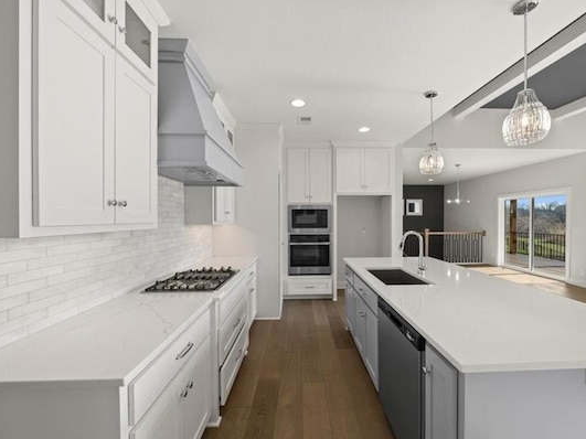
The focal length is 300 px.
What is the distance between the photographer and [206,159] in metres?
1.84

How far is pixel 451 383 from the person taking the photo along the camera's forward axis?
3.57ft

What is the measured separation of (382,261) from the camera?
3276 millimetres

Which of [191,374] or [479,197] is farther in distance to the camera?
[479,197]

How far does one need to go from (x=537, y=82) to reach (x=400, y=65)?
2.83 meters

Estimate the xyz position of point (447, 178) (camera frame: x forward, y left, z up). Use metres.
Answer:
(8.34, -4.52, 1.21)

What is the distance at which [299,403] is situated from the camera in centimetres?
224

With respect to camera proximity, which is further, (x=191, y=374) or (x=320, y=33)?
(x=320, y=33)

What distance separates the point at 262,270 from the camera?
3.98 meters

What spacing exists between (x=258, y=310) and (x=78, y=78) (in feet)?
11.2

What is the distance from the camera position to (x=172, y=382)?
1.37 m

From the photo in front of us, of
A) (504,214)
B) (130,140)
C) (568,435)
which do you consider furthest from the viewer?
(504,214)

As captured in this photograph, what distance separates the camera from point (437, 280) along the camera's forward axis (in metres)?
2.25

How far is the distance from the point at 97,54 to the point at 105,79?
92 millimetres

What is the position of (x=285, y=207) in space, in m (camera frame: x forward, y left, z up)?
(4.90, 0.11, 0.20)

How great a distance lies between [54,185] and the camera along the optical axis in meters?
1.01

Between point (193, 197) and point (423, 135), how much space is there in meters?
4.08

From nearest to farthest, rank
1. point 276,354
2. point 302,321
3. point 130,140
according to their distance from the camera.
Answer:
point 130,140 → point 276,354 → point 302,321

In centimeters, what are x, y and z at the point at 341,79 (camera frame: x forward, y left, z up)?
(258, -44, 124)

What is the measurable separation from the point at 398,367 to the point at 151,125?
1.92 metres

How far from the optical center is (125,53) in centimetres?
140

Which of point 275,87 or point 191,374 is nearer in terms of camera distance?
point 191,374

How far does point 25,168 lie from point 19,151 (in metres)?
0.05
